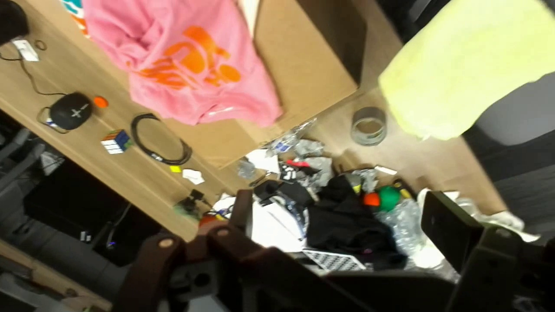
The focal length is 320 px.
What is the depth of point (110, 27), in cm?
42.1
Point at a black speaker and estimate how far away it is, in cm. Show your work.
Position in the image: (72, 110)
Edge pixels: (56, 124), (86, 97)
Size in pixels = sqrt((86 - 56)^2 + (124 - 97)^2) = 40 px
Actual size: about 12.0 cm
Distance from the camera = focal length * actual size / size in pixels = 320 * 12.0 / 40 = 96.0 cm
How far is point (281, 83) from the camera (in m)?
0.51
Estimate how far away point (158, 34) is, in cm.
43.3
